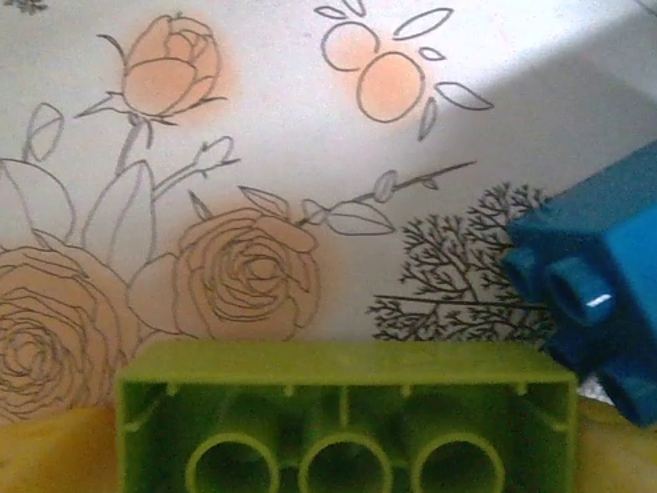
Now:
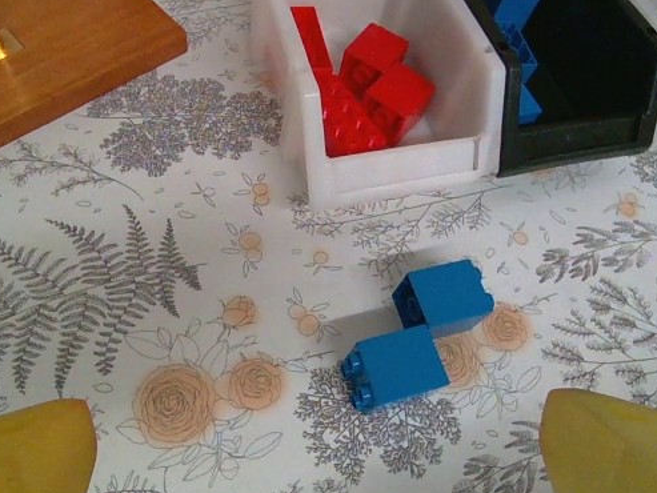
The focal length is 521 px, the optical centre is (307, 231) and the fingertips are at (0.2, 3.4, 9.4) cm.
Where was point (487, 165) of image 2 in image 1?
out of view
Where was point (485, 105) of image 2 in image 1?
out of view
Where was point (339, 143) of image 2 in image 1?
out of view
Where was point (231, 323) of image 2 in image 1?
[151, 106]
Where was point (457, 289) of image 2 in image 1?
out of view
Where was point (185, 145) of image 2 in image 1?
out of view
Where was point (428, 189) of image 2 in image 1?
out of view
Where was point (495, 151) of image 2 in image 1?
out of view
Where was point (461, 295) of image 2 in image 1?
out of view
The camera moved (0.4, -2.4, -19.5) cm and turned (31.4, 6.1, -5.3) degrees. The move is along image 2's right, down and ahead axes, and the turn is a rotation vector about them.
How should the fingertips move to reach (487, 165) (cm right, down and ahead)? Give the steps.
Match in image 1: out of view, so can't triangulate
Estimated depth ≈ 31.4 cm
Right of the camera = (x - centre x) × depth / focal length = (487 - 307) × 31.4 / 521 = 10.8 cm
Down from the camera = (y - centre y) × depth / focal length = (165 - 231) × 31.4 / 521 = -4.0 cm
From the fingertips = (right, down, depth) - fingertips = (10.8, -4.0, 31.4) - (0.2, 3.4, 9.4) = (10.6, -7.4, 22.0) cm
Between the fingers? no
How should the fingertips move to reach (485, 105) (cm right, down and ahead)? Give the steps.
Match in image 1: out of view, so can't triangulate
Estimated depth ≈ 30.1 cm
Right of the camera = (x - centre x) × depth / focal length = (485 - 307) × 30.1 / 521 = 10.3 cm
Down from the camera = (y - centre y) × depth / focal length = (105 - 231) × 30.1 / 521 = -7.3 cm
From the fingertips = (right, down, depth) - fingertips = (10.3, -7.3, 30.1) - (0.2, 3.4, 9.4) = (10.1, -10.7, 20.7) cm
Between the fingers? no
